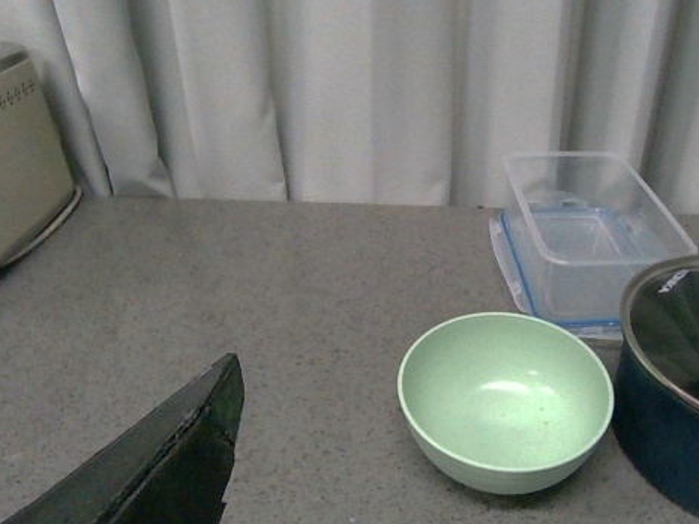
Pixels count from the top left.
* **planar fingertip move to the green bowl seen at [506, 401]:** 5 cm right, 26 cm down
